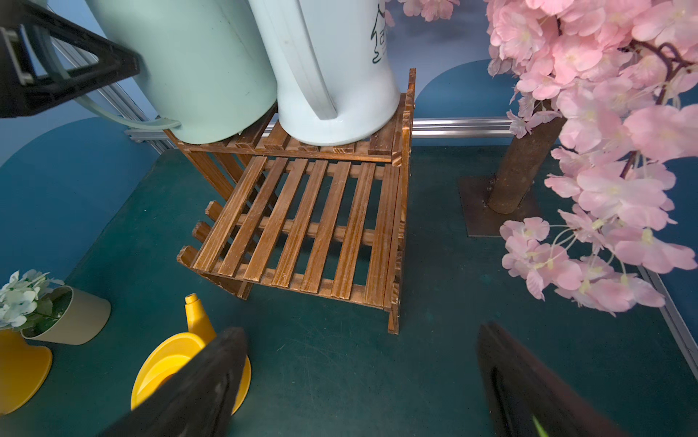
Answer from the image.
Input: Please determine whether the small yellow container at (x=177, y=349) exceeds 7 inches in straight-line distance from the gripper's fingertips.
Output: yes
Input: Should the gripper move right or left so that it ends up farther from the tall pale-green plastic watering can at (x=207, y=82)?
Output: right
